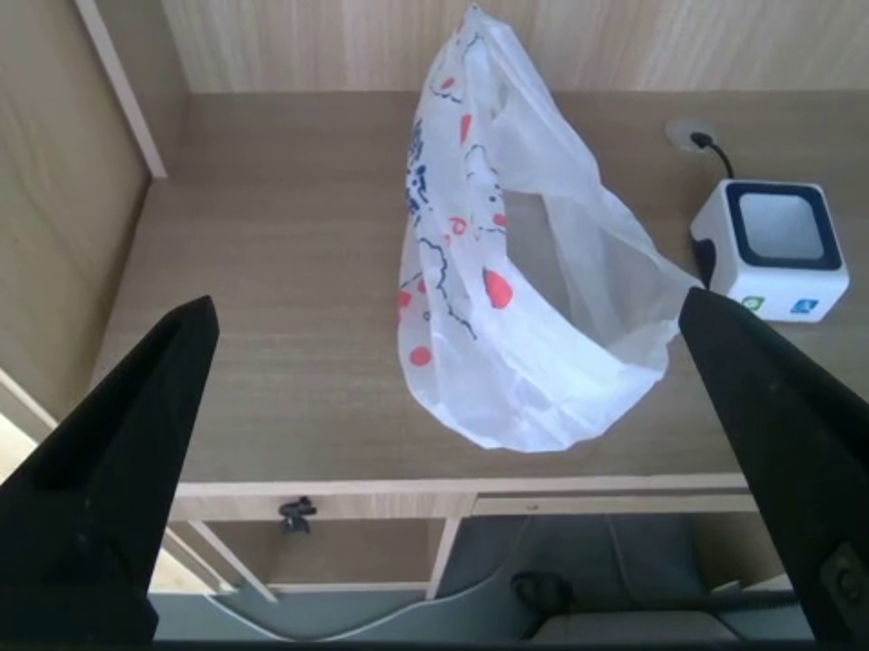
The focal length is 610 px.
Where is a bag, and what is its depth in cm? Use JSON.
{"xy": [517, 311], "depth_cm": 40.1}
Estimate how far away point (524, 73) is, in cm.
55.2
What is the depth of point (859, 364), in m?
0.519
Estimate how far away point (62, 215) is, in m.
0.495
